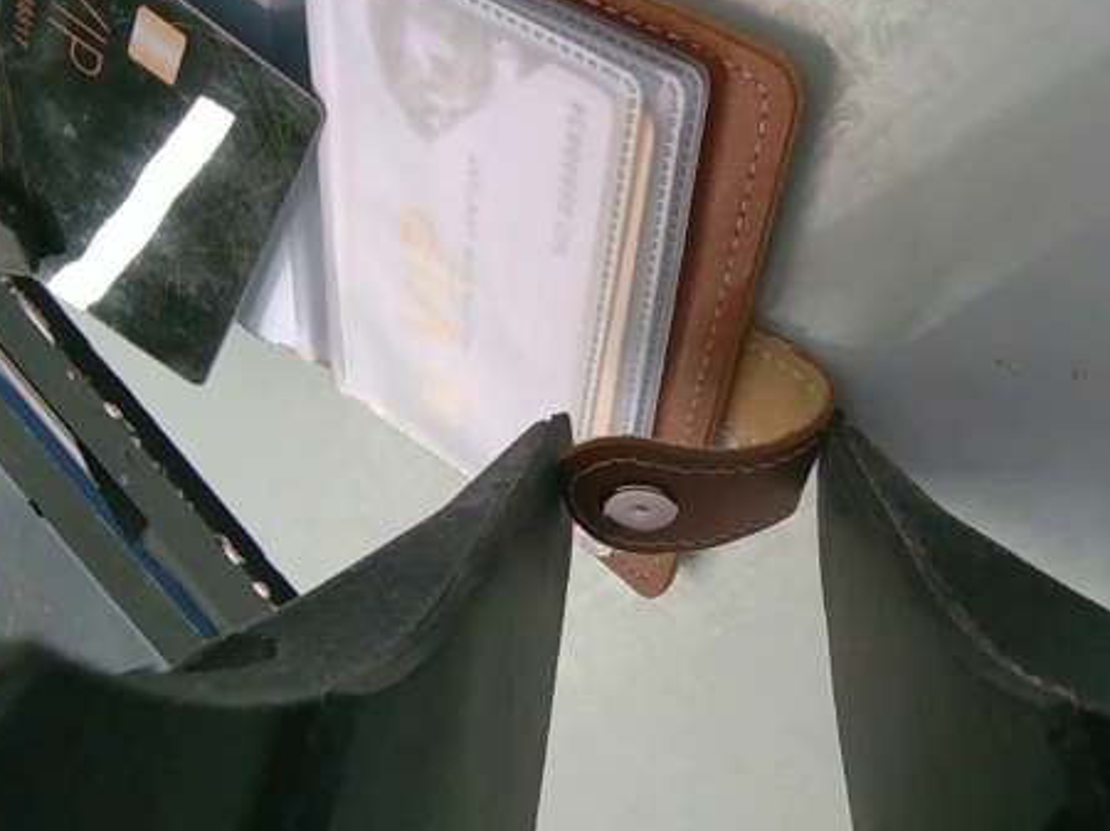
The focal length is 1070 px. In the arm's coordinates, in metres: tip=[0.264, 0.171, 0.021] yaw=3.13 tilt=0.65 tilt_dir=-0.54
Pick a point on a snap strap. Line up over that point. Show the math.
Snap strap: pixel (686, 494)
Spot straight below the gripper: (709, 425)
Error right in the image ~ 0.008 m (measured parallel to the ground, though from here the point appears left of the landing spot)
Error up in the image ~ 0.004 m
Image right, in the arm's axes = (cos(yaw), sin(yaw)) = (cos(3.13), sin(3.13)) = (-1.000, 0.012)
Image up, in the arm's axes = (-sin(yaw), cos(yaw)) = (-0.012, -1.000)
Move = error right * image right + error up * image up = 0.008 * (-1.000, 0.012) + 0.004 * (-0.012, -1.000) = (-0.008, -0.004) m
New position = tip + move = (0.264, 0.171) + (-0.008, -0.004) = (0.256, 0.167) m
Distance to move = sqrt((-0.008)**2 + (-0.004)**2) = 0.009 m
Lined up before the move (within 0.02 m)? 0.009 < 0.02, so yes
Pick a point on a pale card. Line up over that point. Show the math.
Pale card: pixel (464, 272)
Spot straight below the gripper: (709, 425)
Error right in the image ~ -0.041 m
Error up in the image ~ 0.014 m
Image right, in the arm's axes = (cos(yaw), sin(yaw)) = (cos(3.13), sin(3.13)) = (-1.000, 0.012)
Image up, in the arm's axes = (-sin(yaw), cos(yaw)) = (-0.012, -1.000)
Move = error right * image right + error up * image up = -0.041 * (-1.000, 0.012) + 0.014 * (-0.012, -1.000) = (0.041, -0.014) m
New position = tip + move = (0.264, 0.171) + (0.041, -0.014) = (0.305, 0.157) m
Distance to move = sqrt(0.041**2 + (-0.014)**2) = 0.043 m
Lined up before the move (within 0.02 m)? 0.043 >= 0.02, so no
